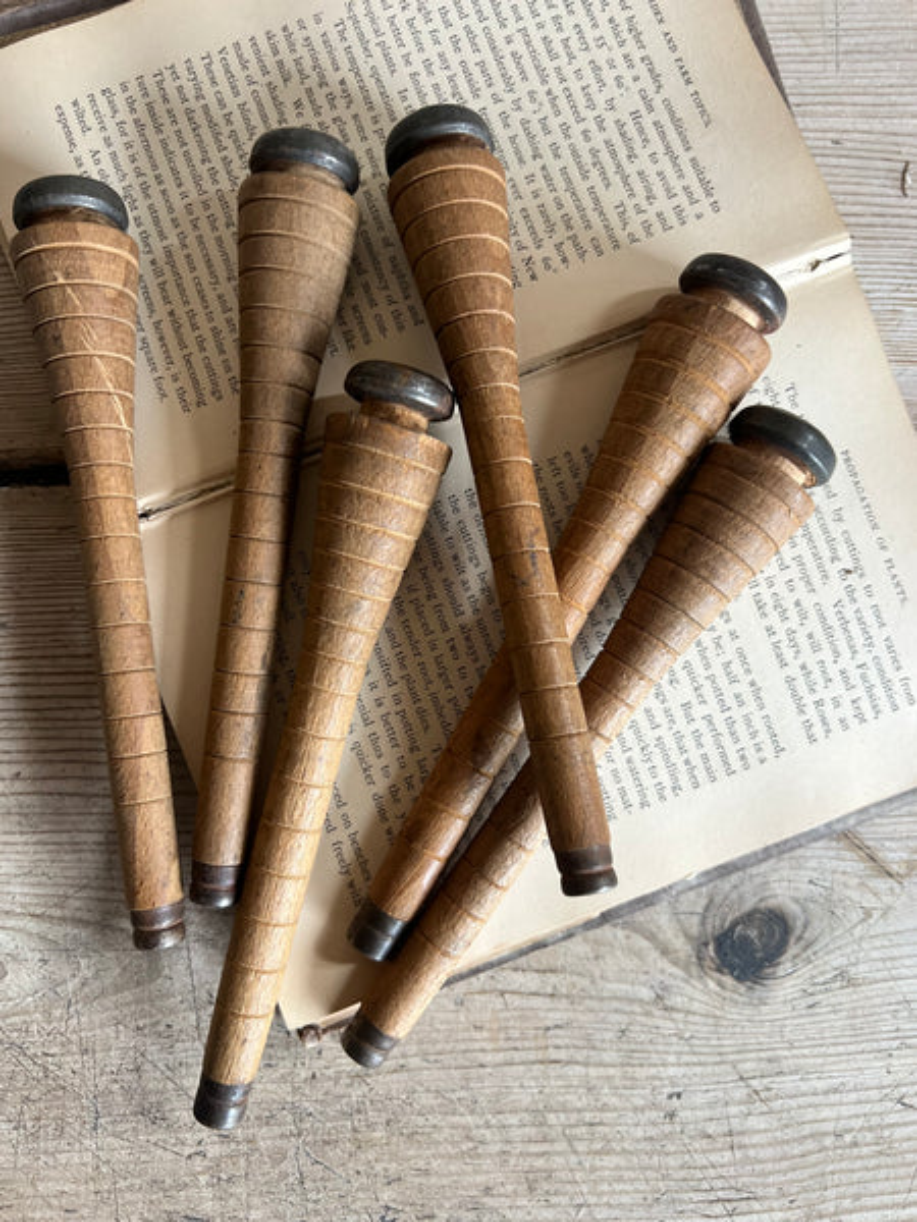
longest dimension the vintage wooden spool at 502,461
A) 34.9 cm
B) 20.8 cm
B
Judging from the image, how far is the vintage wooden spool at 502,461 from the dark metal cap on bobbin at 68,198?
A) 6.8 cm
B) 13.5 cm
B
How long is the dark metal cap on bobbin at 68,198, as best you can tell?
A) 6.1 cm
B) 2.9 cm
B
